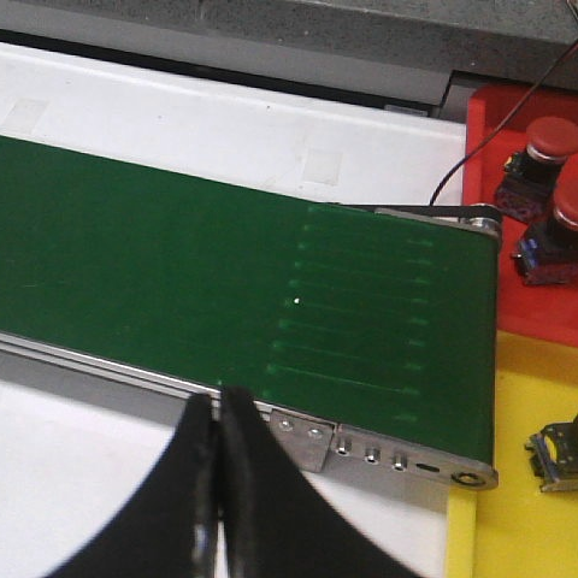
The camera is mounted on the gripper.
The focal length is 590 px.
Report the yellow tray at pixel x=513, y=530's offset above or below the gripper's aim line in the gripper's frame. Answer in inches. down by 7.1 in
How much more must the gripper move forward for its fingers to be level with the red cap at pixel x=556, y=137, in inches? approximately 12.7 in
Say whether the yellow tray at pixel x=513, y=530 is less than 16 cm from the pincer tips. no
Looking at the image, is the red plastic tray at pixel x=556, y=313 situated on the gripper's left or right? right
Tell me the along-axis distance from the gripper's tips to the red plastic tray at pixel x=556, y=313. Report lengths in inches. approximately 11.2 in
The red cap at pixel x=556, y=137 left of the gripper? no
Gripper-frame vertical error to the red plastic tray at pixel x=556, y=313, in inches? down by 3.9 in
